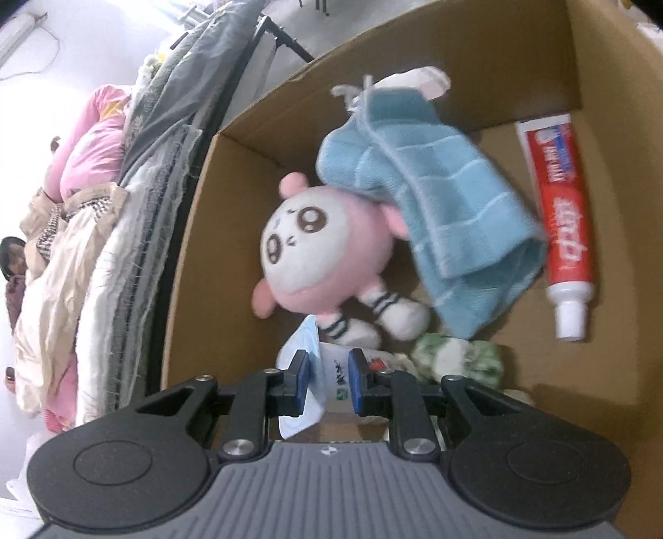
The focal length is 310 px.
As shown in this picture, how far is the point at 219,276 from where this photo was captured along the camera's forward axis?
0.691 ft

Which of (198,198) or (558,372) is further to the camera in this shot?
(198,198)

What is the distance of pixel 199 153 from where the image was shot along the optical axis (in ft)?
1.881

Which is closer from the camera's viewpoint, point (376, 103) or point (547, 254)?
point (547, 254)

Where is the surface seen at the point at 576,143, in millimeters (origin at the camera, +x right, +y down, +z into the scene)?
(157, -88, 137)

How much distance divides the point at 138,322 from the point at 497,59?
57.4cm

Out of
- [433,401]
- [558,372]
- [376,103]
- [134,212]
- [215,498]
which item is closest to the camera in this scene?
[215,498]

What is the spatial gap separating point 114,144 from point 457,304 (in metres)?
0.881

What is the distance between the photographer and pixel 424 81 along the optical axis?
0.516 feet

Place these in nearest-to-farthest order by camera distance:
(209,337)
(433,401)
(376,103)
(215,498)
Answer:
1. (215,498)
2. (433,401)
3. (376,103)
4. (209,337)

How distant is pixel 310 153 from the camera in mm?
239

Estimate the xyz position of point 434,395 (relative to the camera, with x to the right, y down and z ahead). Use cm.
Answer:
(2.9, 3.3, 8.1)

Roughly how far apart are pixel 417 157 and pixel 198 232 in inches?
6.03

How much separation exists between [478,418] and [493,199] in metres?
0.116

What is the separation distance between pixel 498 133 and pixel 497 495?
217 millimetres

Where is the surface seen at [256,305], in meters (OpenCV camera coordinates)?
(-0.056, 0.019, 0.225)

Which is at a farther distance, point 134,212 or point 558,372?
point 134,212

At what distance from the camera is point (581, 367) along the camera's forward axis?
117mm

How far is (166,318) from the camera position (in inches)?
22.07

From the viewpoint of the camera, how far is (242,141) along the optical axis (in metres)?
0.228

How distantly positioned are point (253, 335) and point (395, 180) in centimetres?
15.0

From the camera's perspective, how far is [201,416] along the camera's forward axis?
0.222 feet

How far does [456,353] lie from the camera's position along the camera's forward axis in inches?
5.87
